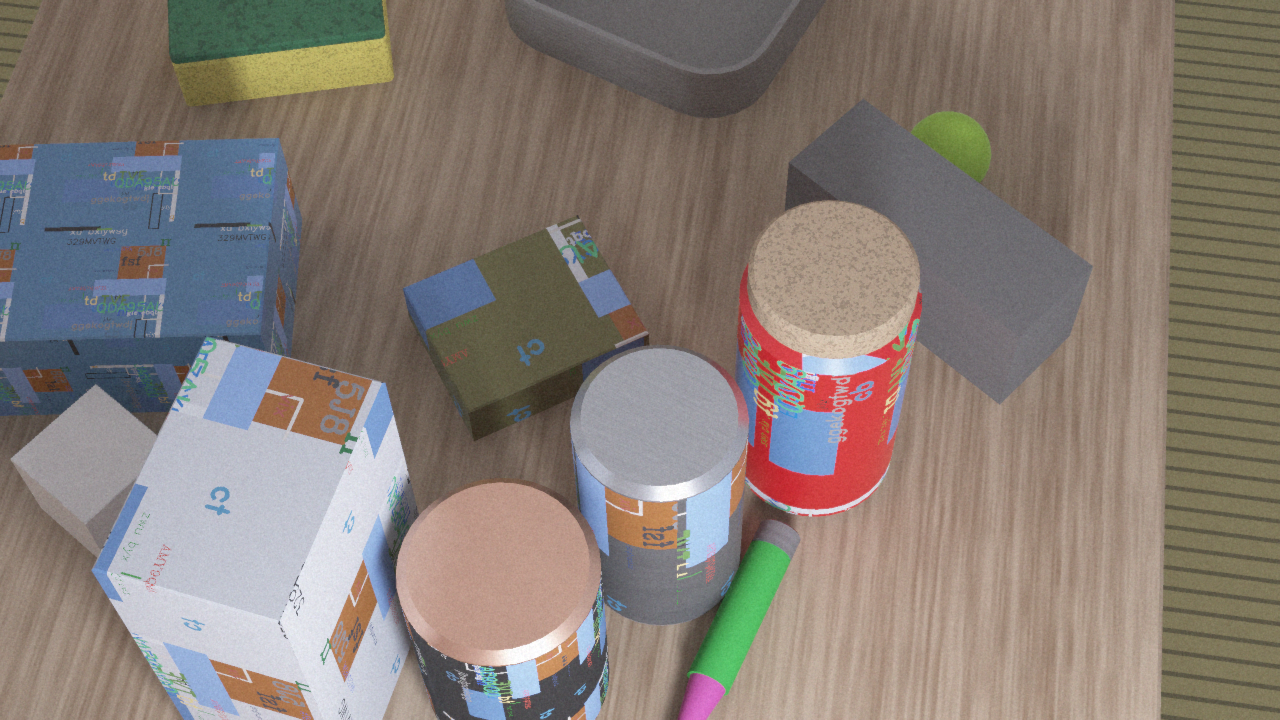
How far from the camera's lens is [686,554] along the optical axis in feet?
2.421

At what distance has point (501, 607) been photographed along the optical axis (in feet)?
2.245

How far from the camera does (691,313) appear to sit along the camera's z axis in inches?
34.48

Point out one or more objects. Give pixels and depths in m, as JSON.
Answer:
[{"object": "jar", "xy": [825, 353], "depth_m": 0.707}, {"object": "marker", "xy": [738, 618], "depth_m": 0.780}]

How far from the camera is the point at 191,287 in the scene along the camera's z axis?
0.811 meters

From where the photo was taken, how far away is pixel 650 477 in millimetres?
696

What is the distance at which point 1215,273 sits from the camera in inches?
69.00

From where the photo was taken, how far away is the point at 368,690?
0.746 meters

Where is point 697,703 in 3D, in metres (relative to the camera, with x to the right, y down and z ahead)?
(0.023, 0.136, 0.765)

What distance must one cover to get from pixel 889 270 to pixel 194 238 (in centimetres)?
30.3

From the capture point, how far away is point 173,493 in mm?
645

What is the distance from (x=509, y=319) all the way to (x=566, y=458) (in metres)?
0.066

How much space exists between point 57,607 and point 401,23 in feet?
1.110

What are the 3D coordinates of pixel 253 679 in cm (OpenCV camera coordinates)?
(-13.6, 11.2, 68.0)

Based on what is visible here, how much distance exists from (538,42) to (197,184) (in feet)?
0.648

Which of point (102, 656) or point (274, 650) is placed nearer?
point (274, 650)

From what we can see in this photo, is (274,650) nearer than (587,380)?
Yes

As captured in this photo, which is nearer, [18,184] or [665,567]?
[665,567]
